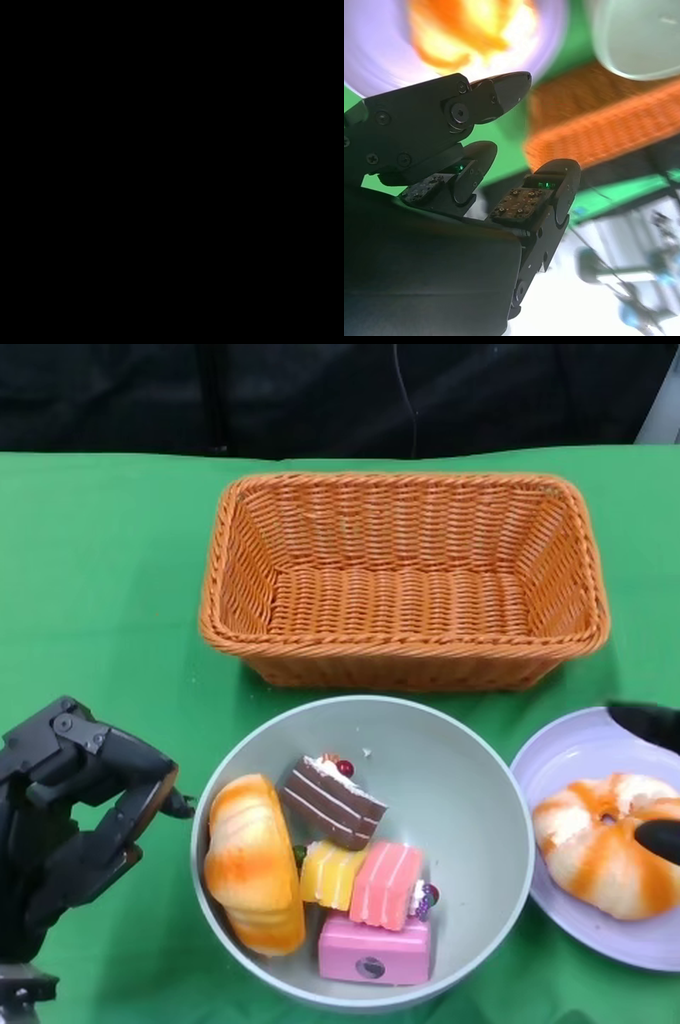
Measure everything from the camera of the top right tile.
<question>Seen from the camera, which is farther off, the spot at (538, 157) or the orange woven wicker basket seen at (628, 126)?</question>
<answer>the orange woven wicker basket seen at (628, 126)</answer>
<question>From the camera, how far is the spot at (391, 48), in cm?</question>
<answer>23.4 centimeters</answer>
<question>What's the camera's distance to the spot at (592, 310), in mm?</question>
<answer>1799 millimeters</answer>
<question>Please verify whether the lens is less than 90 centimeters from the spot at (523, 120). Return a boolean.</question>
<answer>true</answer>
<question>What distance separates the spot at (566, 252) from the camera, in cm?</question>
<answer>191.7 centimeters</answer>
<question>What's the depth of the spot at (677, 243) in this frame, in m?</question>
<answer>1.331 meters</answer>
